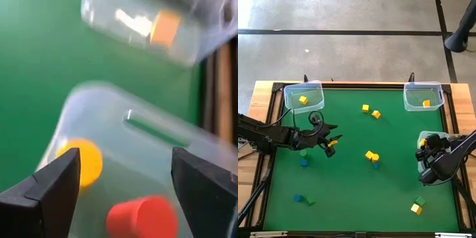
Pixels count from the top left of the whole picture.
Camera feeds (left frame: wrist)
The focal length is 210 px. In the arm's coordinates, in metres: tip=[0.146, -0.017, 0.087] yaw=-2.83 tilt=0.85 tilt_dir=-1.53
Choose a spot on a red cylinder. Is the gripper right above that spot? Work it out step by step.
Red cylinder: pixel (143, 216)
Where the gripper would land: (104, 172)
Offset right in the picture ~ 0.026 m
Offset up in the picture ~ -0.027 m
Picture right, in the arm's axes = (cos(yaw), sin(yaw)) = (cos(-2.83), sin(-2.83)) = (-0.952, -0.307)
Picture up, in the arm's axes = (-sin(yaw), cos(yaw)) = (0.307, -0.952)
Move = offset right * picture right + offset up * picture up = 0.026 * (-0.952, -0.307) + (-0.027) * (0.307, -0.952) = (-0.033, 0.018) m
New position = tip + move = (0.146, -0.017) + (-0.033, 0.018) = (0.113, 0.001) m
Length of the move = sqrt((-0.033)**2 + 0.018**2) = 0.038 m
Lined up (within 0.02 m)? 0.038 >= 0.02, so no
